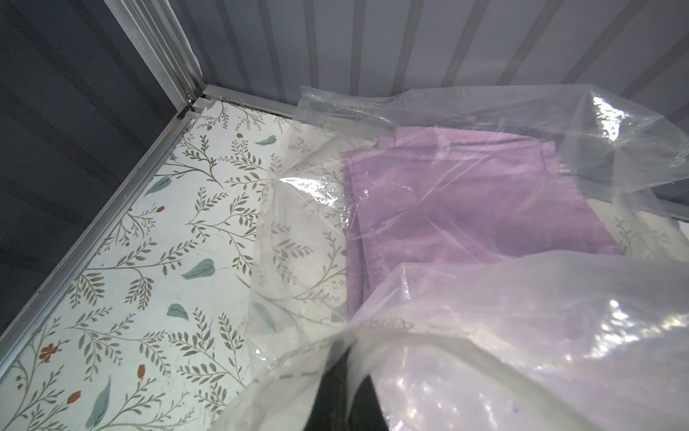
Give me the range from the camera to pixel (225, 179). 11.5 inches
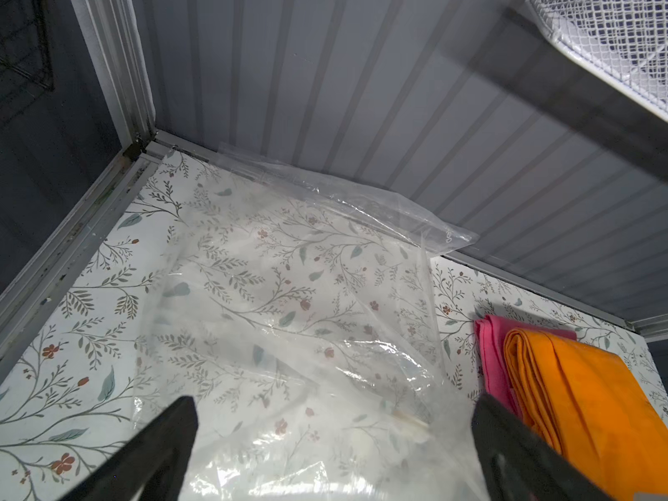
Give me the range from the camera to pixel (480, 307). 21.4 inches
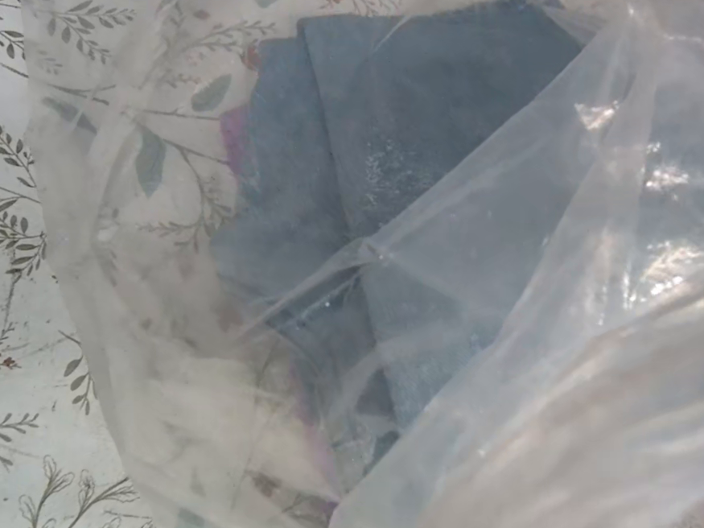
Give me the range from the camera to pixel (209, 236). 11.3 inches
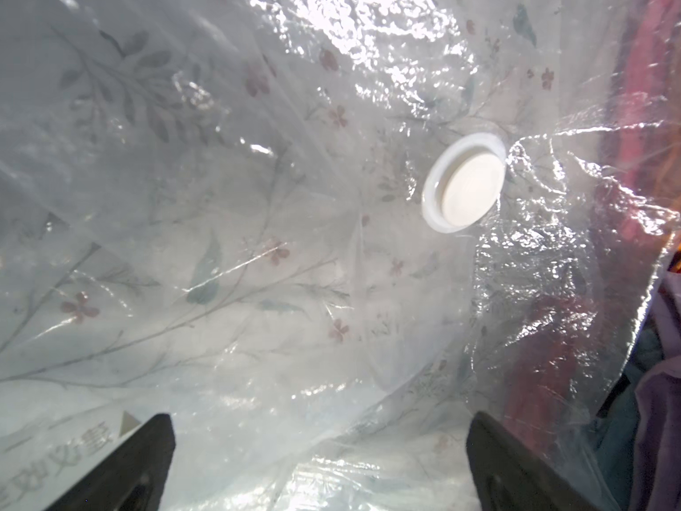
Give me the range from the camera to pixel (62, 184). 4.3 inches
